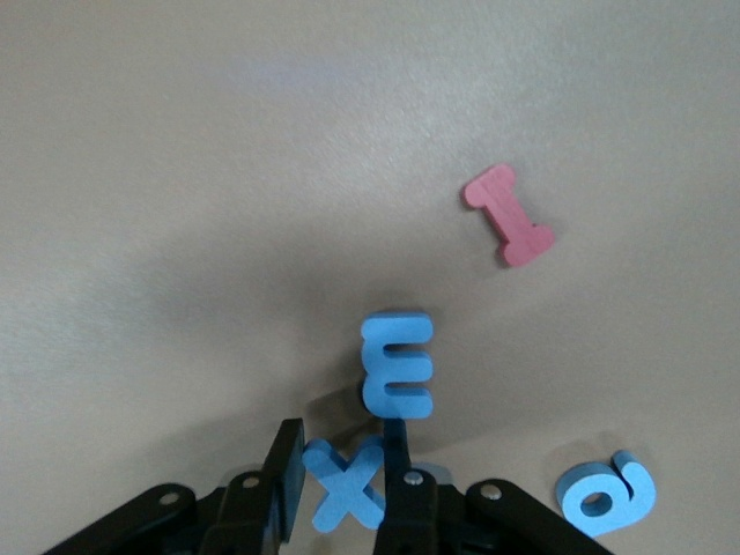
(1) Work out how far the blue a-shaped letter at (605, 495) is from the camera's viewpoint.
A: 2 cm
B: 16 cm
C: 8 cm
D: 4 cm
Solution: B
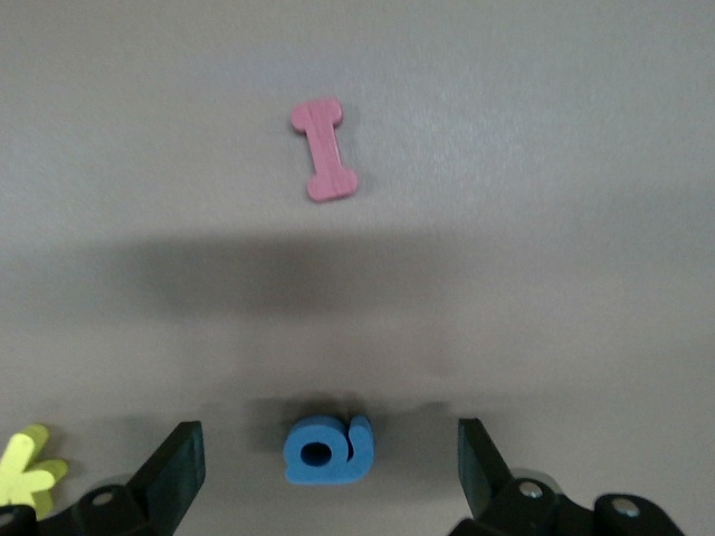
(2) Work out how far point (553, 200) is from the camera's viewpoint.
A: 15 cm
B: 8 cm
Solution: A
